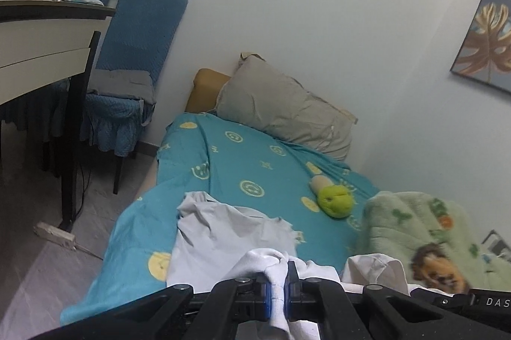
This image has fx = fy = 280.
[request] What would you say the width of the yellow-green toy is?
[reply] Approx. 102 mm.
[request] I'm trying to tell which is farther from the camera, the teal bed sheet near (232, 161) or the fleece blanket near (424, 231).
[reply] The teal bed sheet.
